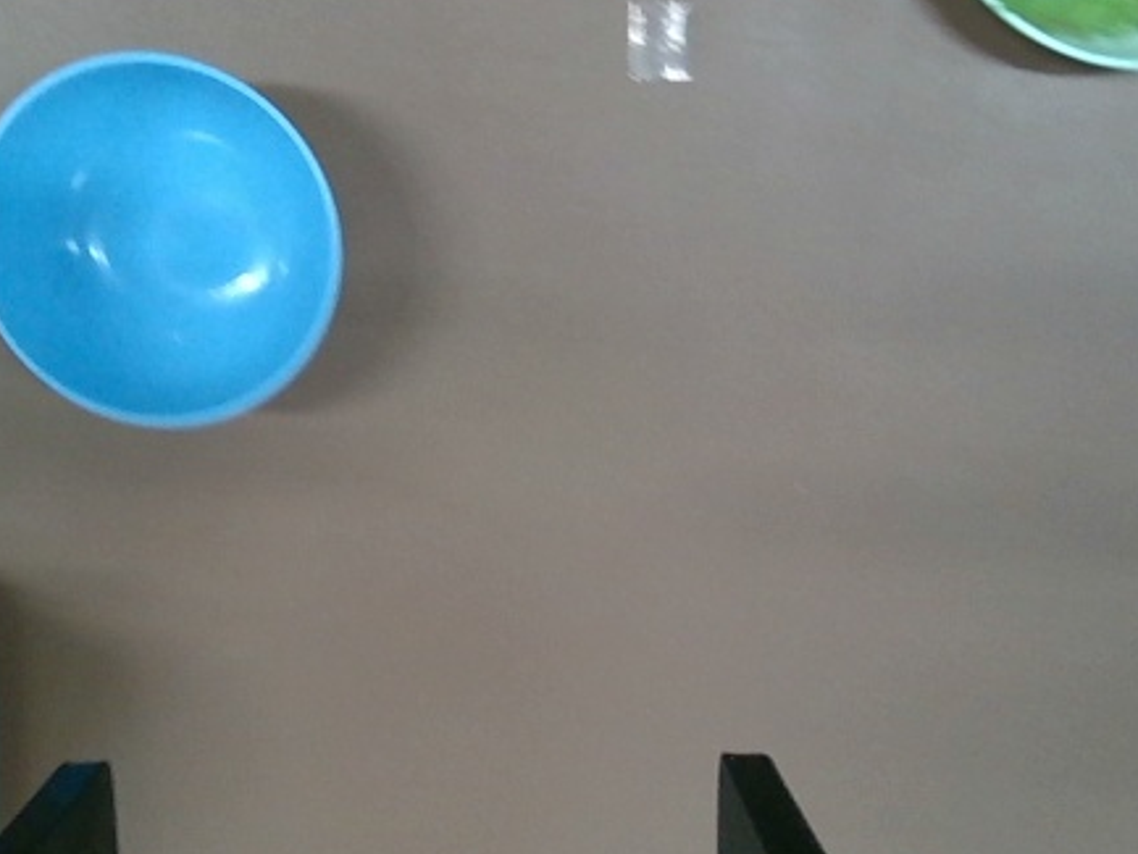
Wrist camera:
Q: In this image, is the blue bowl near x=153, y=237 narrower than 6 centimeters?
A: No.
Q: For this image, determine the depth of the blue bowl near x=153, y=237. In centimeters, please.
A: 41.2 centimeters from the camera.
